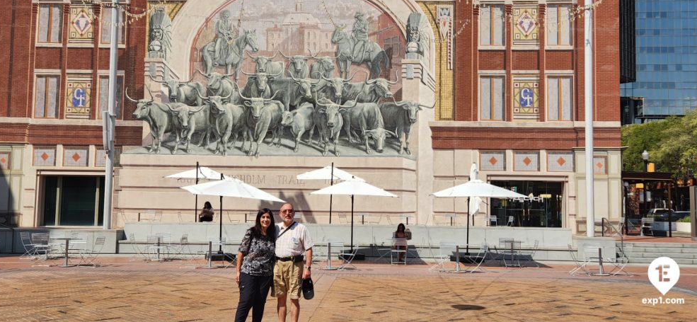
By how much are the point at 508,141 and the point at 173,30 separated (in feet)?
56.2

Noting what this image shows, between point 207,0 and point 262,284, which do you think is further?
point 207,0

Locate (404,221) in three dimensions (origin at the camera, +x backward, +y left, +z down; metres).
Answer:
(-29.82, -2.48, 2.70)

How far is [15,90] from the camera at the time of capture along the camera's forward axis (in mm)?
33016

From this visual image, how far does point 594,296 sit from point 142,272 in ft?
36.4

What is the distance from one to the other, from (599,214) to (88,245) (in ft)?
71.6

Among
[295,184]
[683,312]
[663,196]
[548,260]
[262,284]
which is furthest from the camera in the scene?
[663,196]

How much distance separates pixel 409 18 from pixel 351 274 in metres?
17.2

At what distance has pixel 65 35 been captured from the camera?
33286 mm

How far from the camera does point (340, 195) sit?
2952 cm

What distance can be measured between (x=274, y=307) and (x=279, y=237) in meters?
3.65

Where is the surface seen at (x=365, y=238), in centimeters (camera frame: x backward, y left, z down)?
(-2312, -59, 268)

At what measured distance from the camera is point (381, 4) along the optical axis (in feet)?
109

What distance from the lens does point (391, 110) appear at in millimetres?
30288

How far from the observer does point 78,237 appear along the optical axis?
2173cm

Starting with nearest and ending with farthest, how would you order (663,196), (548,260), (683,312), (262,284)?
(262,284) → (683,312) → (548,260) → (663,196)

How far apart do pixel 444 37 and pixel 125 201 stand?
54.8ft

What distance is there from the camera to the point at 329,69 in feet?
107

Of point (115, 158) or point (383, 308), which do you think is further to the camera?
point (115, 158)

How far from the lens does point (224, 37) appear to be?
33.2m

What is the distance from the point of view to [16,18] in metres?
33.3

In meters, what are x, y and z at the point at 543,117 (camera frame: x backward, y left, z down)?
(-31.74, -9.24, -2.04)

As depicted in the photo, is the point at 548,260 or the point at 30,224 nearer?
the point at 548,260
